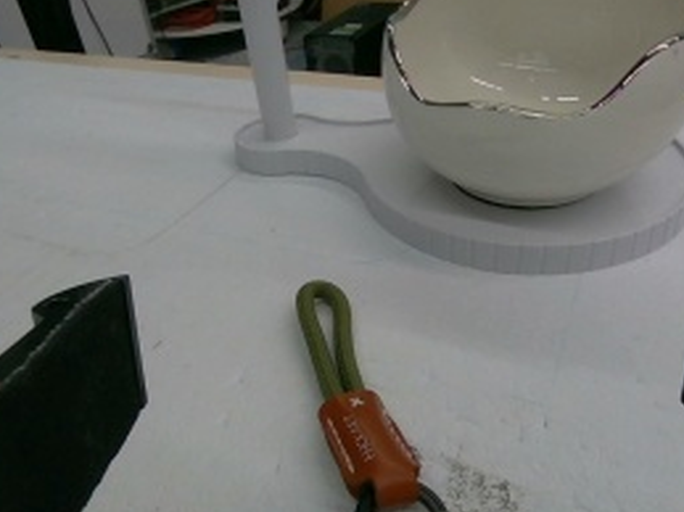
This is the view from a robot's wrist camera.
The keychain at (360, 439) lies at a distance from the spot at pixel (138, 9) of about 88.9 inches.
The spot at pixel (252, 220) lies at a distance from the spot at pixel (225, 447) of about 5.6 inches.
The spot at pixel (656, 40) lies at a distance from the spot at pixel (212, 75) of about 14.3 inches.
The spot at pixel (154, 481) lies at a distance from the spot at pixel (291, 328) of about 3.1 inches.
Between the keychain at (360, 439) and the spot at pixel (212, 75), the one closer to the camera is the keychain at (360, 439).
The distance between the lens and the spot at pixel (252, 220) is 11.9 inches.
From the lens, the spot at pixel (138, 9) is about 82.2 inches away.
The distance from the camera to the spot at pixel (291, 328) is 9.1 inches.
